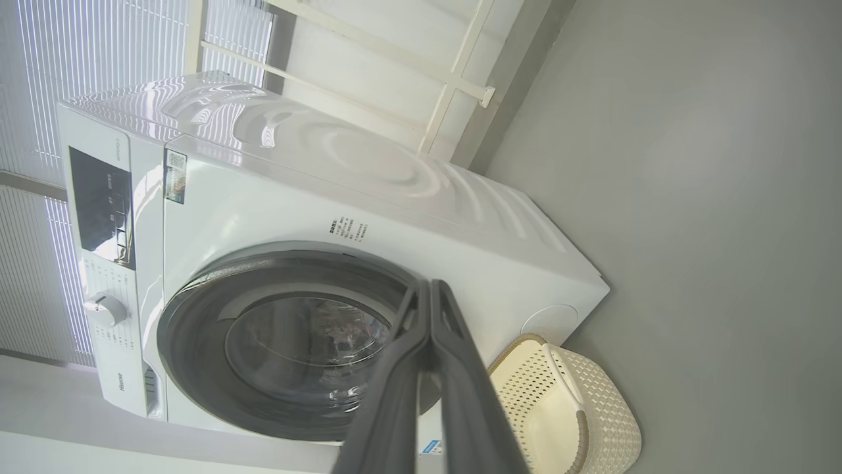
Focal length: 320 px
Give your best guess for how wide the dial is. Reply in plain English.

The dial is roughly 5.7 cm across.

Kindly provide the distance between the basket and the dial. Reply in plain English.

A straight line from the basket to the dial would be 71.2 cm long.

Between the dial and the control panel, which is further from where the shot was taken? Reply in plain English.

Comparing the dial and the control panel, the more distant object is the dial.

